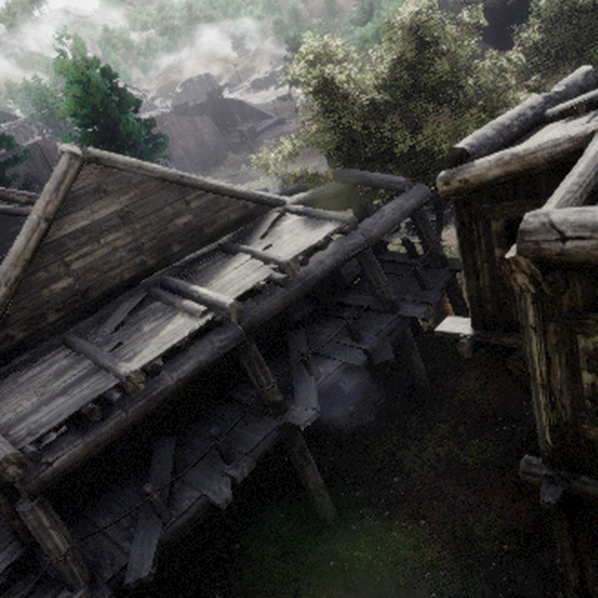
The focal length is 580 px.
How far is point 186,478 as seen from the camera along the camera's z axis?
11.6m

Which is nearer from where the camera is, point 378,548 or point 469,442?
point 378,548

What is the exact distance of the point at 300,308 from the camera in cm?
1650

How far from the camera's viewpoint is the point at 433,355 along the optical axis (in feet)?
55.6

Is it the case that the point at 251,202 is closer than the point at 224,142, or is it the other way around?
the point at 251,202

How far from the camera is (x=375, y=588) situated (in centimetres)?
1188

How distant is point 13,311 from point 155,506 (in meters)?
4.56

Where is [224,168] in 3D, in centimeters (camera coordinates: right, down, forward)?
(-703, -1258, 5585)

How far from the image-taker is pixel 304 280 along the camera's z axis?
12.8 metres

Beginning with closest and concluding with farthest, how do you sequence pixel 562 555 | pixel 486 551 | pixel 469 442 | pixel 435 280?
1. pixel 562 555
2. pixel 486 551
3. pixel 469 442
4. pixel 435 280

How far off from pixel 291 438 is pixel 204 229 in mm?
5238

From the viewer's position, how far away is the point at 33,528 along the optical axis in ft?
31.1

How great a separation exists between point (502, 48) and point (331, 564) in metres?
35.1

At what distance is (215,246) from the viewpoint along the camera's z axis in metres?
14.0

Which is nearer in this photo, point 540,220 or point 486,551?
point 540,220

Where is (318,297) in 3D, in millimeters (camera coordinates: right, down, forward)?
(574, -68, 15947)

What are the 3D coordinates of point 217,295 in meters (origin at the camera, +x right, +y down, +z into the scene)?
(-1.61, -0.09, 11.75)

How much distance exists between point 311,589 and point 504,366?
254 inches

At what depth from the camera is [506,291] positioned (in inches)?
334

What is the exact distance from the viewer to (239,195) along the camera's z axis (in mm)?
14312

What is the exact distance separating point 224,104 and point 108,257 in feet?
197

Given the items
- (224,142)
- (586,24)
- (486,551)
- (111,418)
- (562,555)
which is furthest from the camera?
(224,142)

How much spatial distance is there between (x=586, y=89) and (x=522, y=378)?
211 inches
